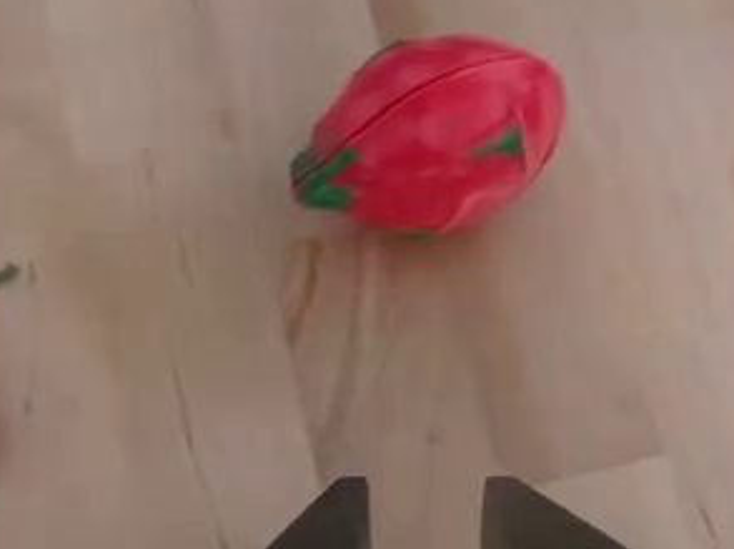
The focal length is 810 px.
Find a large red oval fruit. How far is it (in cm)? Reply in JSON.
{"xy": [434, 136], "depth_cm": 18.5}
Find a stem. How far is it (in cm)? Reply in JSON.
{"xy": [6, 271], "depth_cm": 21.3}
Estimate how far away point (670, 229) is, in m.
0.24
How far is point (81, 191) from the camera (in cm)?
22.1
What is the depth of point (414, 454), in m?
0.21
